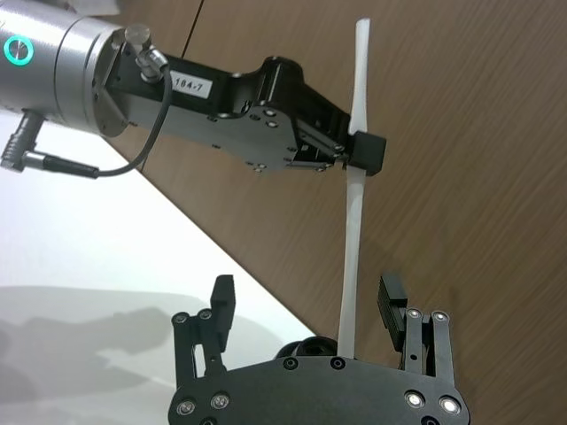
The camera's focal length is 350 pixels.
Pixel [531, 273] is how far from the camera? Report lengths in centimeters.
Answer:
~33.3 centimeters
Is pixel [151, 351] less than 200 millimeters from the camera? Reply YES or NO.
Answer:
NO
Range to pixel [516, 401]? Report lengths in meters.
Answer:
~0.348 meters
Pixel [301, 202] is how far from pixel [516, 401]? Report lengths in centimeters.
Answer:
~31.7 centimeters
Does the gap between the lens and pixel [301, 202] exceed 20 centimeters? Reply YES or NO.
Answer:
YES
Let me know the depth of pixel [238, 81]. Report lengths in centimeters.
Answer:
~17.0 centimeters
